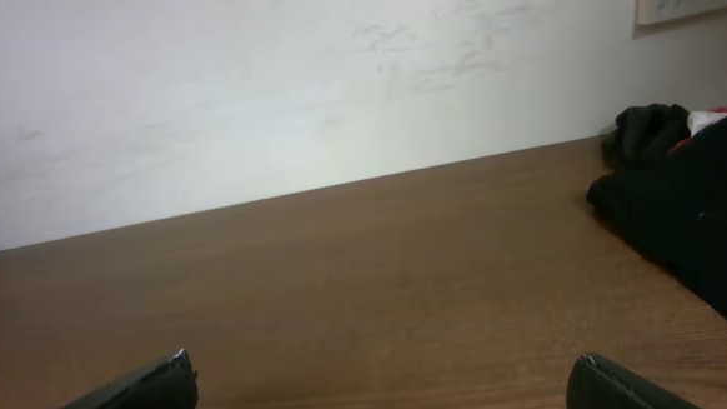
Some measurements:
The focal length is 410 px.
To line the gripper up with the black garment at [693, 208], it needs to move 278 millimetres right.
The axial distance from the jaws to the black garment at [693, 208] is 262 millimetres.
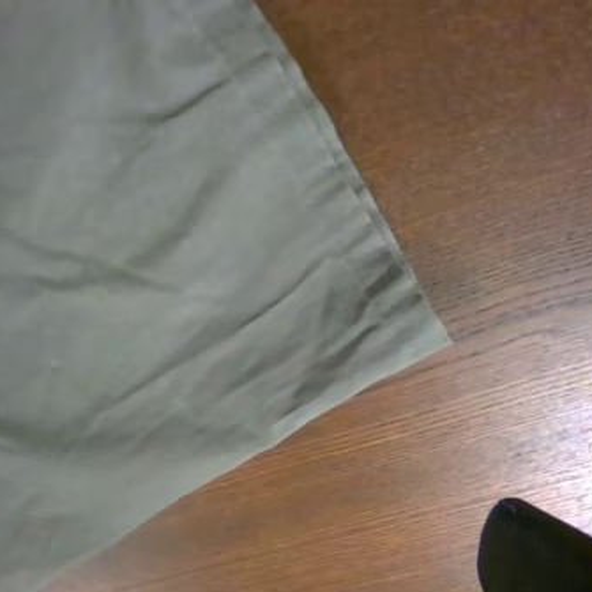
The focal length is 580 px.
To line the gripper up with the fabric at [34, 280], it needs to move 91 millimetres left.
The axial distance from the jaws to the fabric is 194 millimetres.
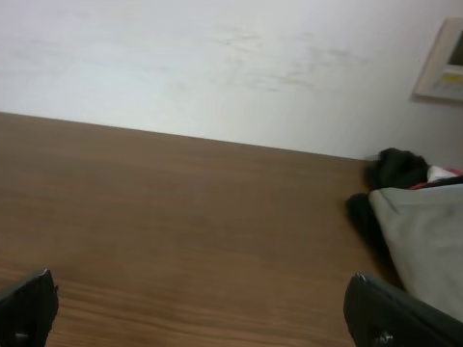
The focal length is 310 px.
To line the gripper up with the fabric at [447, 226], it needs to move 296 millimetres right.
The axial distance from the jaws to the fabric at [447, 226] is 244 millimetres.
